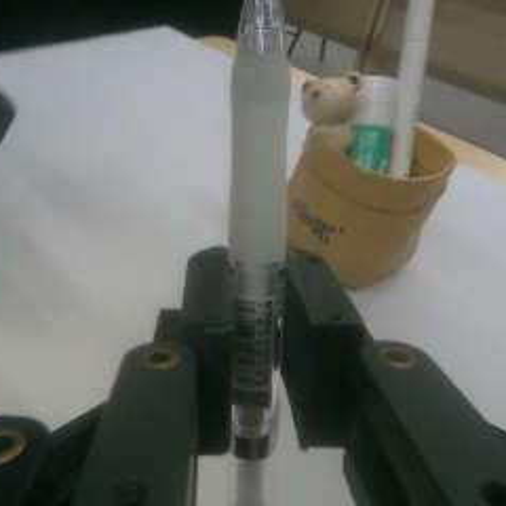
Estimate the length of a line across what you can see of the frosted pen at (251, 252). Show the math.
True size ~ 1.0 cm
Edges: (230, 252), (283, 253)
Apparent size = sqrt((283 - 230)**2 + (253 - 252)**2) = 53 px
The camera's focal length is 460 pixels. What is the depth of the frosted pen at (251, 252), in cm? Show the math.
Distance from the camera = focal length * true size / apparent size = 460 * 1.0 / 53 = 8.7 cm
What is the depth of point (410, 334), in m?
0.247
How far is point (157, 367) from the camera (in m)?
0.067
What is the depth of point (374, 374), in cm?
6.5
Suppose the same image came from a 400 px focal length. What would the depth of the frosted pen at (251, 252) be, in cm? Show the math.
Distance from the camera = focal length * true size / apparent size = 400 * 1.0 / 53 = 7.5 cm
